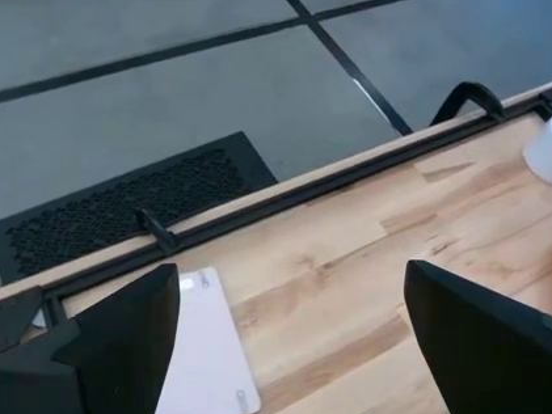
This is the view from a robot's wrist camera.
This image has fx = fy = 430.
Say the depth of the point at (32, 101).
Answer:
It's roughly 179.0 cm from the lens.
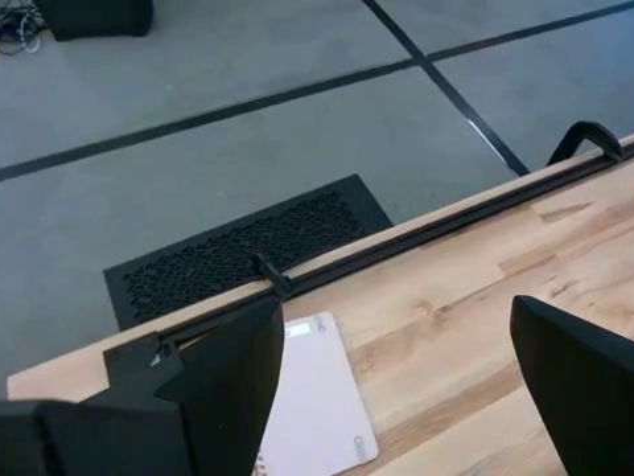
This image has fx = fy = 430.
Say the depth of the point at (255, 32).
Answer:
It's roughly 245.5 cm from the lens.
